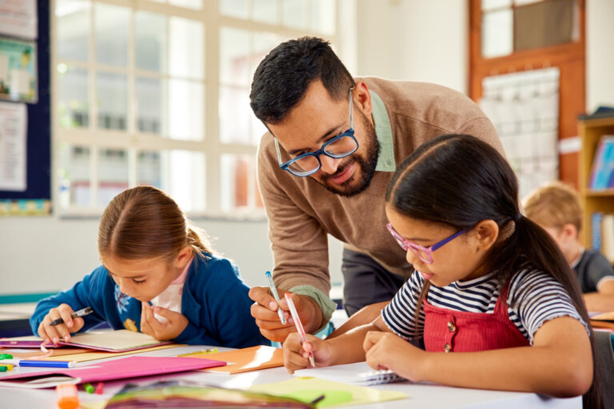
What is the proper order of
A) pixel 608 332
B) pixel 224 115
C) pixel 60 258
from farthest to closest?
pixel 224 115 → pixel 60 258 → pixel 608 332

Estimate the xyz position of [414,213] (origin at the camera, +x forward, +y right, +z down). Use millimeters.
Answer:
(1089, 168, 14)

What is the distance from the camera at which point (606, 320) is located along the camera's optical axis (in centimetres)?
185

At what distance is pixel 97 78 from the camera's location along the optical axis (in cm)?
454

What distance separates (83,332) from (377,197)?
820 millimetres

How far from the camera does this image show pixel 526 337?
1098mm

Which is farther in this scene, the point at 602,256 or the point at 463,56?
the point at 463,56

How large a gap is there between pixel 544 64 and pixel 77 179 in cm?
330

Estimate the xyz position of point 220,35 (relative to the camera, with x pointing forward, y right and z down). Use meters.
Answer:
(4.98, -0.61, -1.20)

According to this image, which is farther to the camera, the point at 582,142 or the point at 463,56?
the point at 463,56

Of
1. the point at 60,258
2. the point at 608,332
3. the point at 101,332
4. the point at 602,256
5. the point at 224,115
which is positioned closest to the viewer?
the point at 608,332

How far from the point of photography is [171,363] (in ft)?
3.81

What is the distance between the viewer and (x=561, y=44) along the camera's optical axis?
4871mm

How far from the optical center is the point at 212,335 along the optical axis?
1.65m

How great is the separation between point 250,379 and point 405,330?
1.24 feet

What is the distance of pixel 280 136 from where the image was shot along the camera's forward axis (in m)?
1.47

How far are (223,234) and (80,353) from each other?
3.42 metres

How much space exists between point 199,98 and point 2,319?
300cm

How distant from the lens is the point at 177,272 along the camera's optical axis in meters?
1.67

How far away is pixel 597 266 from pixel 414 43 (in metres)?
3.41

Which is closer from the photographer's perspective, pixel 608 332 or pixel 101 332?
pixel 608 332

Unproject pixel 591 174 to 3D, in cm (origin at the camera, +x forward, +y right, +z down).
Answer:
(425, 173, -18)

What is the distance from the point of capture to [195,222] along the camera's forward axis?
4672 millimetres
